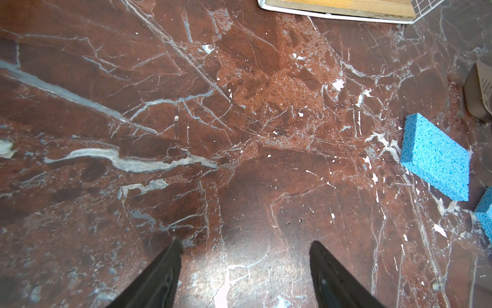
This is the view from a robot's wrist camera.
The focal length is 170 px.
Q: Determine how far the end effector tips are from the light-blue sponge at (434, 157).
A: 0.314 m.
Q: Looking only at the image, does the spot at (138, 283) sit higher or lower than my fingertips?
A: Lower.
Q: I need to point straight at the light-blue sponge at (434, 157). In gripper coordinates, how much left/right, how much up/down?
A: 0.273 m right, 0.028 m down.
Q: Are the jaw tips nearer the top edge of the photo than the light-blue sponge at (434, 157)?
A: No.
